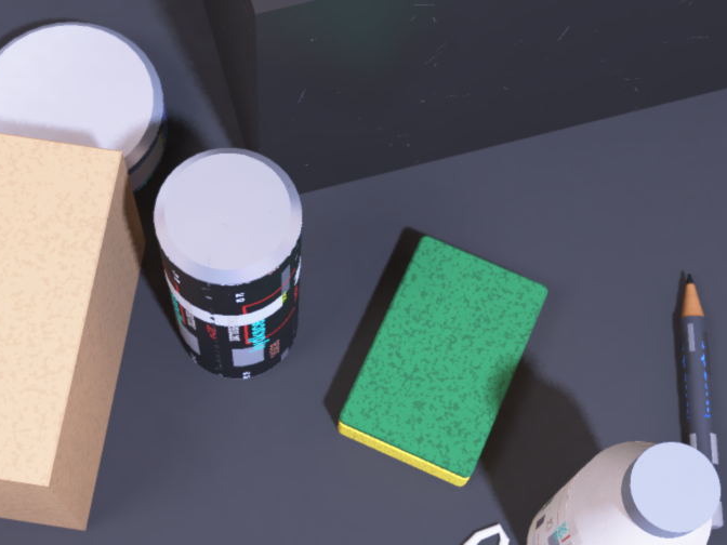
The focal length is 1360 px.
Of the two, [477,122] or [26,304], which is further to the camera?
[477,122]

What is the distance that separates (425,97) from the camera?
573 mm

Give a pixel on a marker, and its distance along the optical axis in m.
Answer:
[698,383], 0.599 m

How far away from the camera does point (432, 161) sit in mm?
641

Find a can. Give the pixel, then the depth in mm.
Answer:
(232, 260), 476 mm

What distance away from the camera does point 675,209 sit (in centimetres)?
64.0

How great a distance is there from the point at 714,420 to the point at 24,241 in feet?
0.998

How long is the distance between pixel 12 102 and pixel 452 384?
231mm

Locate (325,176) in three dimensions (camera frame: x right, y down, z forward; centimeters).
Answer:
(-1.8, -4.4, 62.1)

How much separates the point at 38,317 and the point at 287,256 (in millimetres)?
98

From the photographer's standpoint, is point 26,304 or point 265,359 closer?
point 26,304

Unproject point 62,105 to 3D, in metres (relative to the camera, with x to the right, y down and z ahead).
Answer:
(-0.134, -0.074, 0.602)

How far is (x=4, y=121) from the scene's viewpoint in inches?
23.52

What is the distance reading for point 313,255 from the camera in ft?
2.039

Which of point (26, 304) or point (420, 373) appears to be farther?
point (420, 373)

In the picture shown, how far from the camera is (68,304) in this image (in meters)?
0.503

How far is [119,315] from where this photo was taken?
577 mm

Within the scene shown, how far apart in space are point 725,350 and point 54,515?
0.304 m

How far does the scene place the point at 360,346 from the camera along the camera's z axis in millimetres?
608
